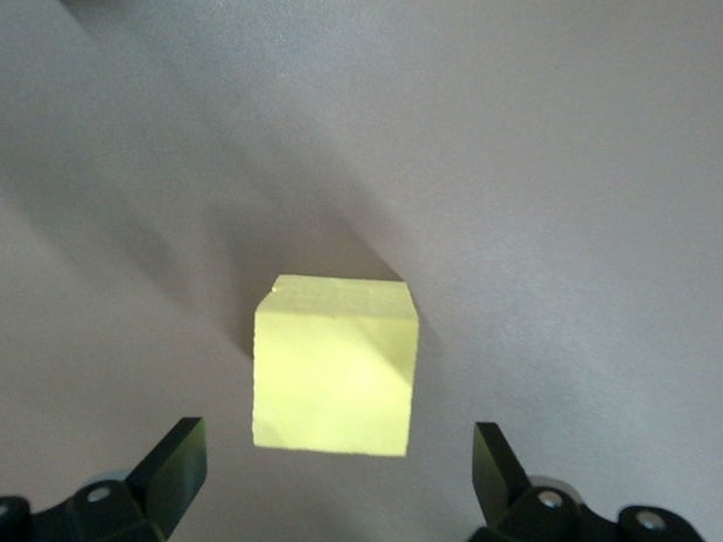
Quick one: depth of the spot at pixel x=546, y=515? Measure in centimeters. Digits only. 9.8
Quick one: depth of the yellow cube at x=332, y=365? Measure in centimeters. Digits only. 17.4
Quick one: depth of the spot at pixel x=228, y=137? Measure in centimeters. Digits only. 21.4
Quick one: depth of the spot at pixel x=244, y=191? Measure in centimeters. Digits only. 21.9
Quick one: depth of the spot at pixel x=21, y=459? Measure in centimeters. Digits only. 25.3
Quick one: depth of the spot at pixel x=186, y=161? Measure in centimeters. Digits only. 21.6
What distance is the spot at pixel x=117, y=174 from the camera at? Measure in centimeters. Digits only. 21.8
